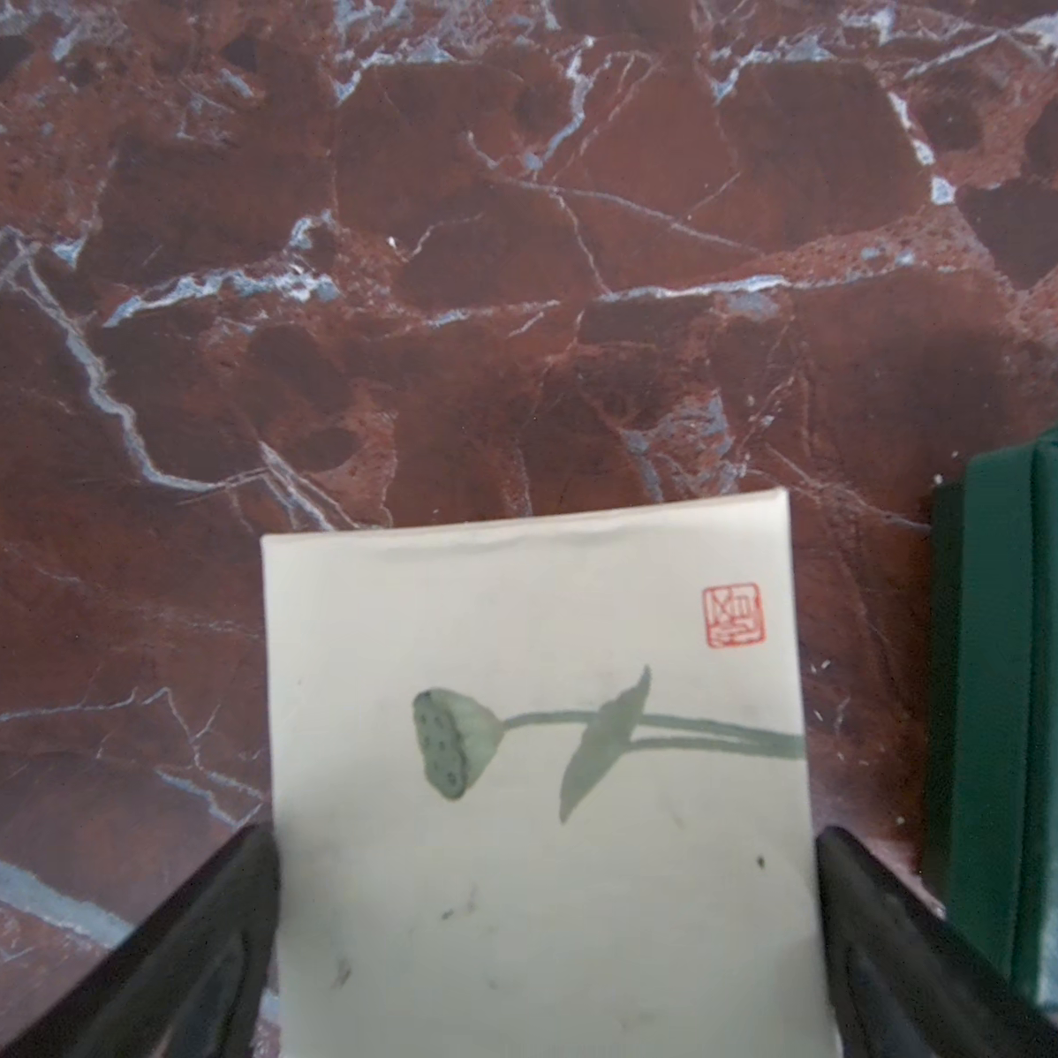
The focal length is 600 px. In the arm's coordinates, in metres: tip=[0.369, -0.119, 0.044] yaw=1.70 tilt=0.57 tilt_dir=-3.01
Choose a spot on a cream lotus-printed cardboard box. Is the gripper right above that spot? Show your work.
Cream lotus-printed cardboard box: at (534, 702)
Where the gripper would land: (551, 862)
Gap right in the image ≈ -0.003 m
Gap up in the image ≈ 0.025 m
Image right, in the arm's axes = (cos(yaw), sin(yaw)) = (cos(1.70), sin(1.70)) = (-0.129, 0.992)
Image up, in the arm's axes = (-sin(yaw), cos(yaw)) = (-0.992, -0.129)
Move = gap right × image right + gap up × image up = -0.003 × (-0.129, 0.992) + 0.025 × (-0.992, -0.129) = (-0.024, -0.006) m
New position = tip + move = (0.369, -0.119) + (-0.024, -0.006) = (0.345, -0.125) m
Length of the move = √((-0.024)² + (-0.006)²) = 0.025 m
Lined up (within 0.02 m)? 0.025 ≥ 0.02, so no
